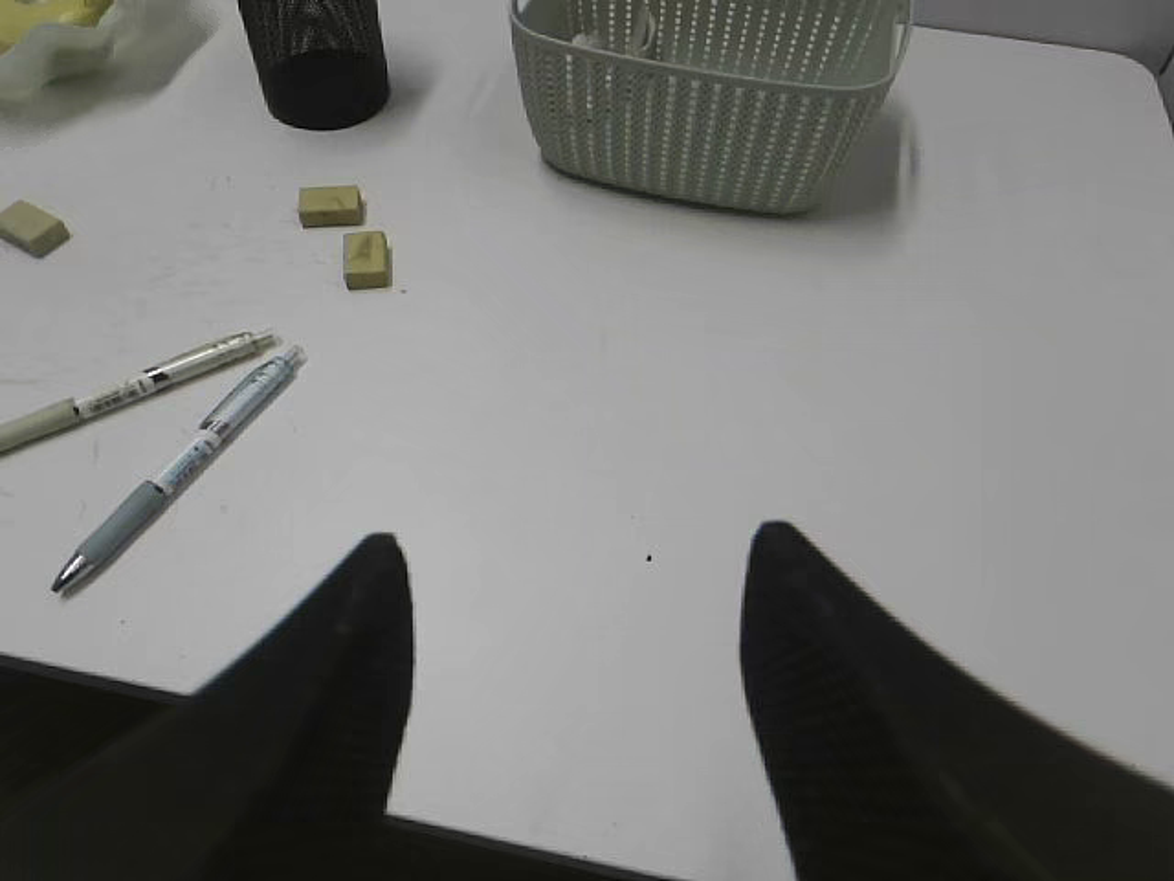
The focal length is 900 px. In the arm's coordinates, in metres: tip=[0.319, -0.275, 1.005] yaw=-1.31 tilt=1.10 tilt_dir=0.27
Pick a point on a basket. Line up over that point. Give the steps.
Basket: pixel (705, 111)
Spot straight below the gripper: below the picture
Gap right in the picture: about 0.068 m
Gap up in the picture: about 0.342 m
Picture right, in the arm's axes = (cos(yaw), sin(yaw)) = (cos(-1.31), sin(-1.31)) = (0.258, -0.966)
Picture up, in the arm's axes = (-sin(yaw), cos(yaw)) = (0.966, 0.258)
Move = gap right * picture right + gap up * picture up = 0.068 * (0.258, -0.966) + 0.342 * (0.966, 0.258) = (0.348, 0.023) m
New position = tip + move = (0.319, -0.275) + (0.348, 0.023) = (0.667, -0.252) m
Distance to move = sqrt(0.348^2 + 0.023^2) = 0.349 m
Lined up already (within 0.02 m)? 0.349 >= 0.02, so no
